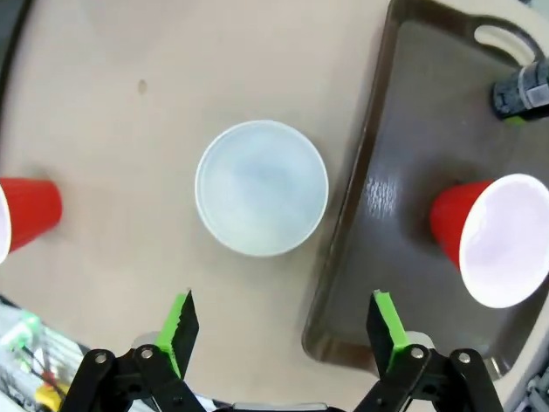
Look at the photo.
Q: Work out how far pixel (323,321) is from the camera's viewpoint.
A: 32.1 centimetres
Q: Report the depth value at pixel (228,68).
A: 29.6 centimetres
Q: does pixel (411,349) sit closer to the lens than pixel (304,319) does
A: Yes
Q: what is distance of pixel (223,124) to the camera
A: 30.5 centimetres
